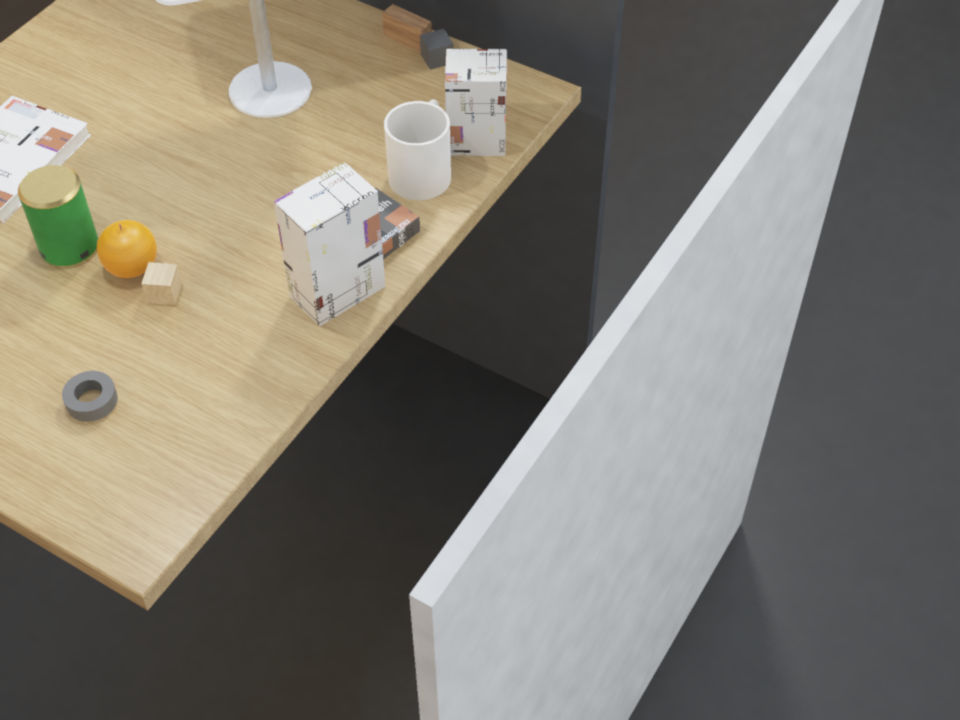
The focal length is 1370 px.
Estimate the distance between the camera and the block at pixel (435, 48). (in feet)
Roughly 6.3 ft.
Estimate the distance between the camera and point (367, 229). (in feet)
Roughly 5.2 ft.
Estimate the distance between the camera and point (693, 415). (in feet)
Roughly 5.3 ft.
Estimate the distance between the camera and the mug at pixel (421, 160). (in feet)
Roughly 5.7 ft.
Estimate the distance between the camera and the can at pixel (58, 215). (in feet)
Roughly 5.4 ft.
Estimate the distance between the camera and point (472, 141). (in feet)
Roughly 5.9 ft.
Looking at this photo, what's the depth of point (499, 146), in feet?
Roughly 6.0 ft.
